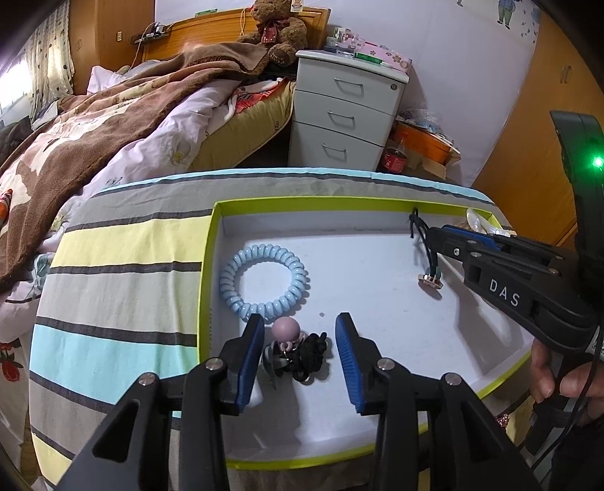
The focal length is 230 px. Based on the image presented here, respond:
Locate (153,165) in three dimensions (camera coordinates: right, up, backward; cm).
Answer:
(-26.4, 17.1, -33.7)

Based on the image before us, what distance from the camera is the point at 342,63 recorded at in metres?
0.567

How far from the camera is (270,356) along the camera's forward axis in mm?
109

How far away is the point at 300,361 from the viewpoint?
0.350 ft

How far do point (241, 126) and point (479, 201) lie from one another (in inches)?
25.32

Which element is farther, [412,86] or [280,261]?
[412,86]

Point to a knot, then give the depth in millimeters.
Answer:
(417, 226), 169 millimeters

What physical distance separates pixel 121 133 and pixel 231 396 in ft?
2.090

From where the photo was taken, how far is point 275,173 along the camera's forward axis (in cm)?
21.6

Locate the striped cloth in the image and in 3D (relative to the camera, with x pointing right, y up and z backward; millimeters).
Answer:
(125, 264), at (-134, -3, -143)

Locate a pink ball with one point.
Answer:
(286,329)

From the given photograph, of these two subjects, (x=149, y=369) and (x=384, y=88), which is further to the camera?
(x=384, y=88)

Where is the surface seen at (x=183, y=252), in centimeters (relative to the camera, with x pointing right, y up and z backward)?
(-8.4, 0.6, -15.5)

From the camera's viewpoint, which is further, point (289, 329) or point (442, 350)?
point (442, 350)

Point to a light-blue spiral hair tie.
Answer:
(264, 279)

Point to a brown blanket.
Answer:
[94,125]

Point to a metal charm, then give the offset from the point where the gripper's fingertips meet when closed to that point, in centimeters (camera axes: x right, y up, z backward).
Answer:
(429, 281), offset (9.6, 1.9, -2.0)

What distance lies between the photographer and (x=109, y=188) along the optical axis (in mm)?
192

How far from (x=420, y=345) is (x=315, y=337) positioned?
0.078m

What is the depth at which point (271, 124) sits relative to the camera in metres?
0.720

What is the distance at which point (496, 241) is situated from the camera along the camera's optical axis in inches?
4.93

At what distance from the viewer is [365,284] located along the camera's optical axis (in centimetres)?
15.5

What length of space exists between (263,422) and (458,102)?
4.642 feet
